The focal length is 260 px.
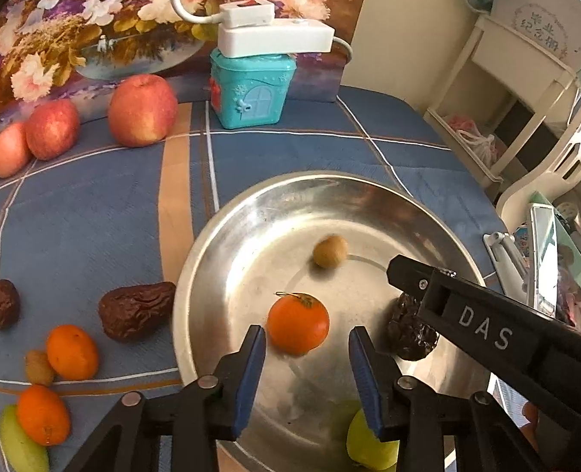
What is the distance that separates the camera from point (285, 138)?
274mm

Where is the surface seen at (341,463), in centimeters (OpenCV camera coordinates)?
(2.8, 13.2, 10.9)

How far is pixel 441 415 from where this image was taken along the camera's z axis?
0.180 ft

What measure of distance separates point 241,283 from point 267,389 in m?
0.071

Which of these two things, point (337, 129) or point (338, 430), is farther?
point (337, 129)

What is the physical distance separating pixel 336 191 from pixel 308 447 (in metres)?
0.187

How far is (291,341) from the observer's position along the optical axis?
139mm

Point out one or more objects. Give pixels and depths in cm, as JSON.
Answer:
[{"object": "dark date", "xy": [410, 334], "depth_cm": 14.7}, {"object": "white power strip", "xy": [274, 36], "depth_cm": 20.1}, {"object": "green fruit", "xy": [371, 446], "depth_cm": 10.0}, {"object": "steel bowl", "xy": [231, 252], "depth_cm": 16.9}, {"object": "teal house-shaped box", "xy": [249, 85], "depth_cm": 23.1}, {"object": "small tan fruit", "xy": [330, 251], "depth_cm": 18.5}]

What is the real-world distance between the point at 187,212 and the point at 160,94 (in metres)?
0.129

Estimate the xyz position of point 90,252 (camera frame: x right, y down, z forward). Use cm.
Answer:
(-15.1, 0.8, 15.7)

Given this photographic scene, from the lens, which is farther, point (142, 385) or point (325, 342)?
point (325, 342)

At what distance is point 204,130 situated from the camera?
10.19 inches

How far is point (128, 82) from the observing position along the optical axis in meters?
0.192

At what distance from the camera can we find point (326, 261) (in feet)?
0.615

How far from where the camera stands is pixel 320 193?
0.207 metres

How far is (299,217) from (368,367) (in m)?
0.143

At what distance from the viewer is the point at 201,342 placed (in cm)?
12.8

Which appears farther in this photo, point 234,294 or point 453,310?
point 234,294
